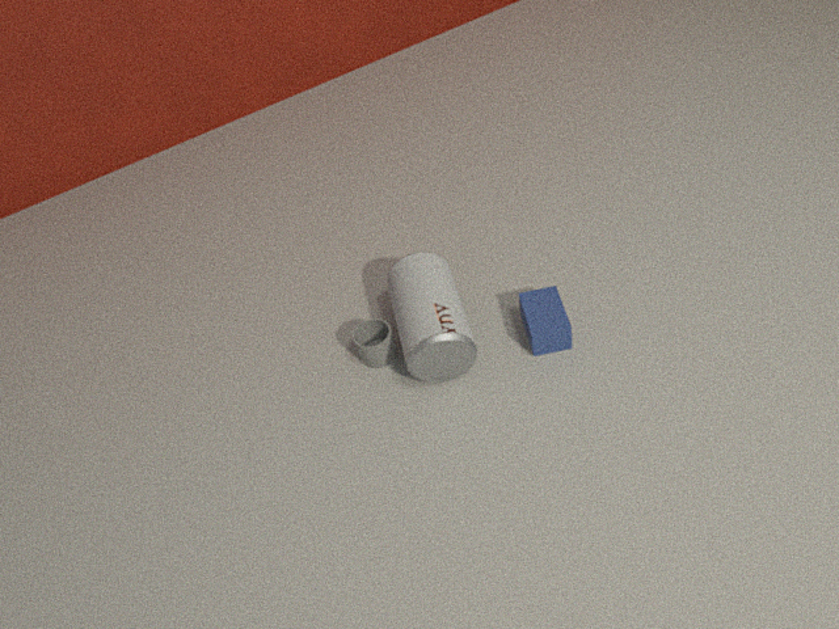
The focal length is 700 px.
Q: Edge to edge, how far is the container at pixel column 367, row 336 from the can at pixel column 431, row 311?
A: 0.7 centimetres
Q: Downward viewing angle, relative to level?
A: 46 degrees
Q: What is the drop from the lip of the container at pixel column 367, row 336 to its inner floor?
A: 2.9 centimetres
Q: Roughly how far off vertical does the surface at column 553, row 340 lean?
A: 0 degrees
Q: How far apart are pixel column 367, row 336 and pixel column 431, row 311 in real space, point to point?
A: 9.4 centimetres
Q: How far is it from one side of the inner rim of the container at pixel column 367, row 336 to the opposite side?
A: 3.4 centimetres
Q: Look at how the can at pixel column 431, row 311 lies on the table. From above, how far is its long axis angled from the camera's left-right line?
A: 79 degrees
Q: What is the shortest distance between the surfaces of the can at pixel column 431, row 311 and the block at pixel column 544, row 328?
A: 5.2 centimetres
